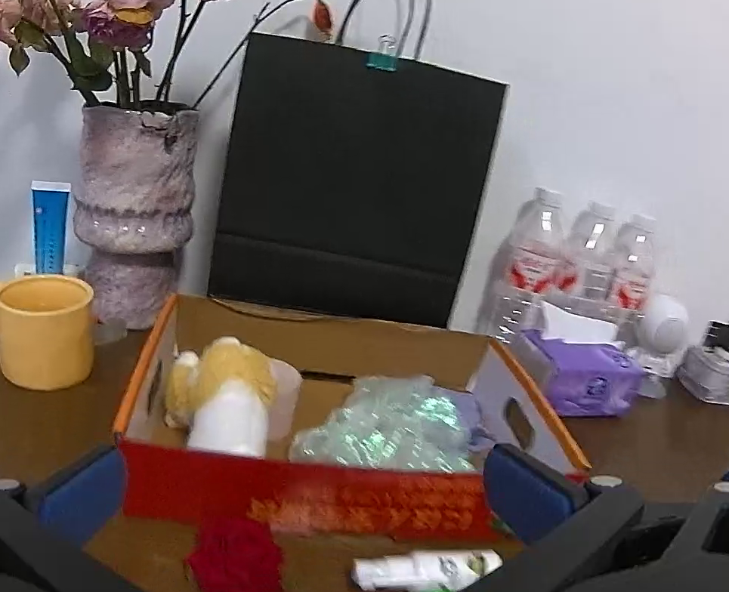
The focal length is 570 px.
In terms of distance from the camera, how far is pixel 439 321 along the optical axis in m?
0.587

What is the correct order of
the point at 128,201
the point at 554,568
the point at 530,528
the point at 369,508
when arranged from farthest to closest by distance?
the point at 128,201 > the point at 369,508 > the point at 530,528 > the point at 554,568

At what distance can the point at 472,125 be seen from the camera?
1.705 feet

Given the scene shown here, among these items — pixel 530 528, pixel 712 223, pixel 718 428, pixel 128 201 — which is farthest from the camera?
pixel 712 223

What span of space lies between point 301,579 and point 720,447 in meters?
0.567

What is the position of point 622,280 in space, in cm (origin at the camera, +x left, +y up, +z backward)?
(-33.1, 2.1, -66.9)

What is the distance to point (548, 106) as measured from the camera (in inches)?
25.01

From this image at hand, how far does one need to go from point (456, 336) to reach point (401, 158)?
0.187m

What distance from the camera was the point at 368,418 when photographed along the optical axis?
0.429 meters

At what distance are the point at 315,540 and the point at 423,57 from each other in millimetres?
513

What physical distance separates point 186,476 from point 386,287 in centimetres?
30.3

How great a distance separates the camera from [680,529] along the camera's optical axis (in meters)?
0.080

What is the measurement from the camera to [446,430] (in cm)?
43.6

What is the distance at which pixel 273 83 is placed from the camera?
19.51 inches

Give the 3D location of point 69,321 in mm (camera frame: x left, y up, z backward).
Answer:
(250, -21, -434)

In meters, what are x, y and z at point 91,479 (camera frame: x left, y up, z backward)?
(0.060, -0.041, -0.110)

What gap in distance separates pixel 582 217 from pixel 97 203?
1.858 ft

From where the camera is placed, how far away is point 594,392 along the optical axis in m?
0.591

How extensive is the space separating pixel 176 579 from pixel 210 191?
1.479 feet

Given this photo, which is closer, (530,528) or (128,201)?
(530,528)

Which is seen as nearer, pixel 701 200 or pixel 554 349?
pixel 554 349

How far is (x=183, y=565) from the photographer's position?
31.0cm
